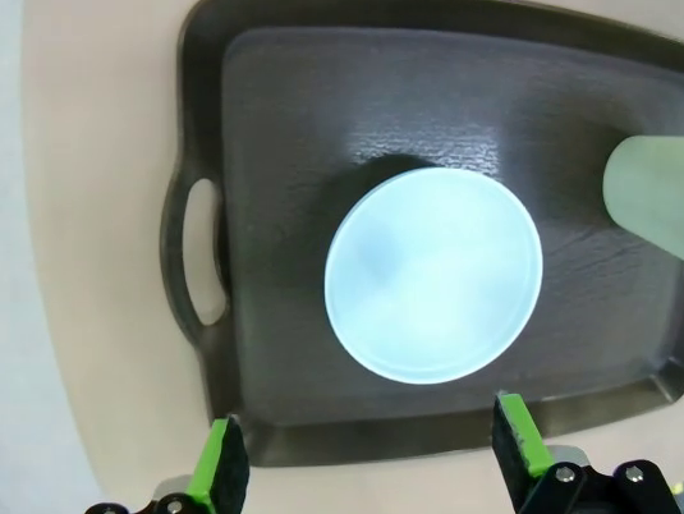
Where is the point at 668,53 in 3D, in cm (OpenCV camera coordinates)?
(24.7, -15.2, 26.4)

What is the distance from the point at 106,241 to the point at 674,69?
42.2cm

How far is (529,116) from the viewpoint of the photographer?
0.888 feet

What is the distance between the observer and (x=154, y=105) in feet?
0.76

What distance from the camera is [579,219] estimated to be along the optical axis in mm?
300

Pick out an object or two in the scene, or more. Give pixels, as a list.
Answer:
- pale blue bowl [434,274]

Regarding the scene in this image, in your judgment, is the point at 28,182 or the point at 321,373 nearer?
the point at 28,182

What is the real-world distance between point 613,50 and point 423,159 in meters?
0.16

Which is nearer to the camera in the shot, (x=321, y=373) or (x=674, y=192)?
(x=674, y=192)

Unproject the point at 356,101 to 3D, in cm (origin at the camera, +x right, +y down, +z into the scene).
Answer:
(0.8, -8.7, 25.1)

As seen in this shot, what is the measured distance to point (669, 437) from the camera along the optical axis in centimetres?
43.9

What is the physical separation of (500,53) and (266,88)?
143mm

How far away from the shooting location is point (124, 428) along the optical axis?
284 mm

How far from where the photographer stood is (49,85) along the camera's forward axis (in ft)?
0.70

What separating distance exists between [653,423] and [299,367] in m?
0.42

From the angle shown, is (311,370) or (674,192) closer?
(674,192)

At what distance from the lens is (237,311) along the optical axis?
0.28 m

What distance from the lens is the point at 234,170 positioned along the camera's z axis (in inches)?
9.86
